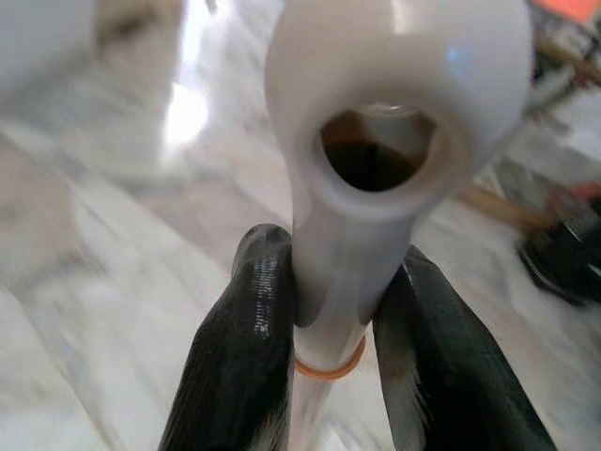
Input: Report the depth value at the spot at 376,298. [cm]
Output: ~8.0 centimetres
Input: Report the depth value at the spot at 105,218. [cm]
Output: ~97.5 centimetres
Input: Report the depth value at the spot at 60,420. [cm]
Output: ~67.6 centimetres
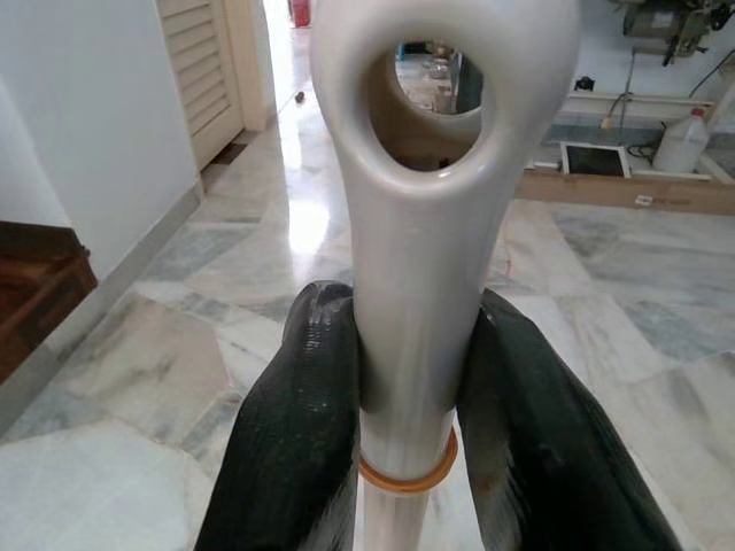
Input: Report the depth value at the spot at 689,525. [cm]
Output: ~79.6 centimetres
Input: Report the depth value at the spot at 571,325. [cm]
Output: ~116.0 centimetres
Input: Report the depth value at the spot at 164,318. [cm]
Output: ~116.0 centimetres
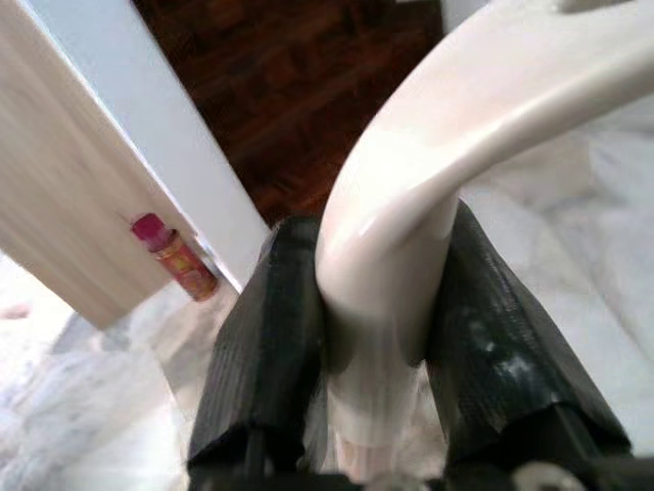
Input: Report the depth value at the spot at 212,202. [cm]
Output: ~93.3 centimetres
Input: Report the depth value at the spot at 567,301. [cm]
Output: ~84.7 centimetres
Input: Report the depth value at the spot at 180,146. [cm]
Output: ~85.7 centimetres
